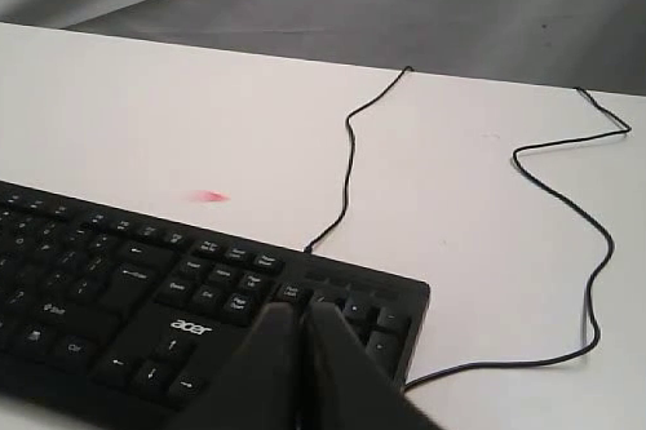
Tell the distance of the fingers tips to the acer logo seen at (x=186, y=327).
1. 226 mm
2. 341 mm

1

Looking at the image, how far left or right of the fingertips is the keyboard seen at (x=49, y=284)?
1. 135 mm to the left
2. 135 mm to the right

1

What's the remaining forward stroke to the keyboard seen at (x=49, y=284)?
1. 103 mm
2. 481 mm
3. 223 mm
4. 1041 mm

3

